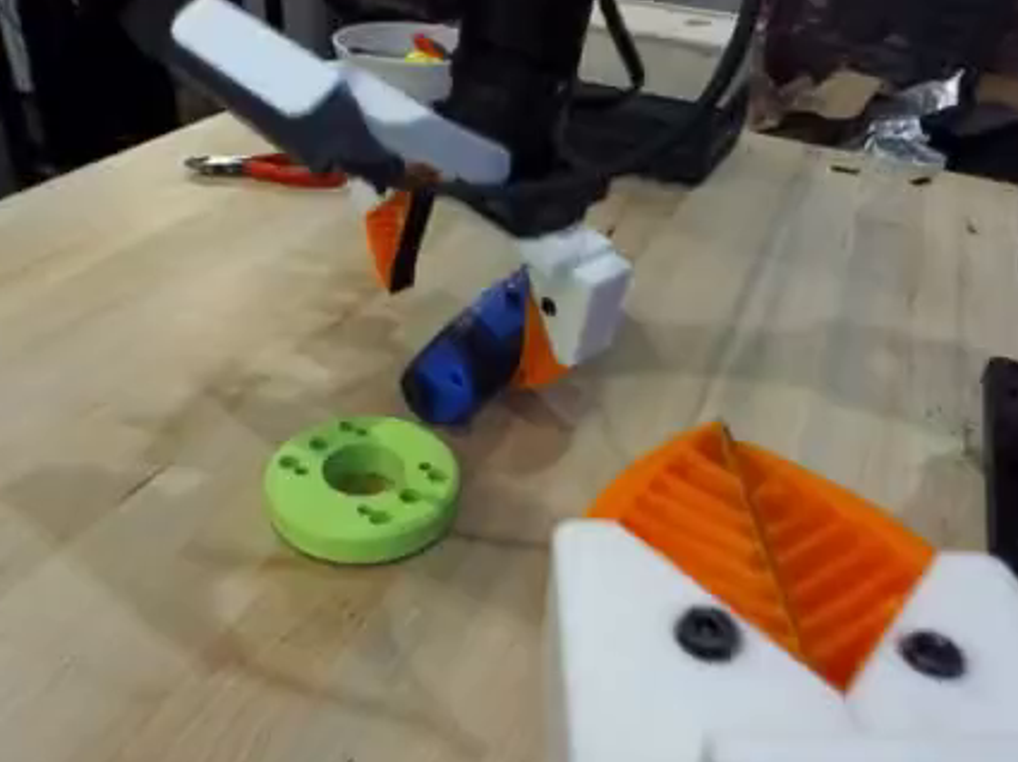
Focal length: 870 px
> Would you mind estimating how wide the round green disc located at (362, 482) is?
~0.084 metres.
